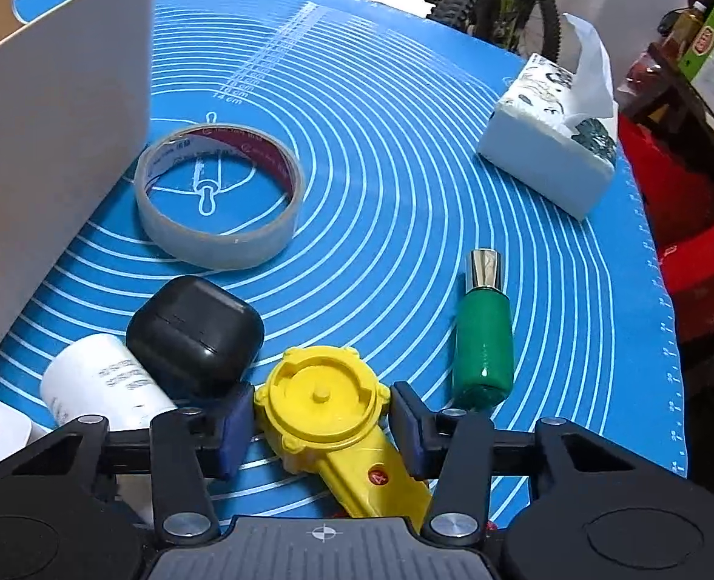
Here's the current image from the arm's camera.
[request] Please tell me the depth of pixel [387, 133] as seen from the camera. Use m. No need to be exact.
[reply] I'd estimate 0.29 m.
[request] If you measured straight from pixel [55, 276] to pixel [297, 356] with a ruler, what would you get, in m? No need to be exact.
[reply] I get 0.12 m.
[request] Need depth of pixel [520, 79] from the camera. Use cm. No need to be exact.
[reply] About 28 cm from the camera.
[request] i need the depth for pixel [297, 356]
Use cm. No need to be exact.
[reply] Close to 15 cm.
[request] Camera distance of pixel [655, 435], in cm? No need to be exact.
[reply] I'd estimate 20 cm.
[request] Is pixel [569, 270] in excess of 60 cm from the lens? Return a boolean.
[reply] False
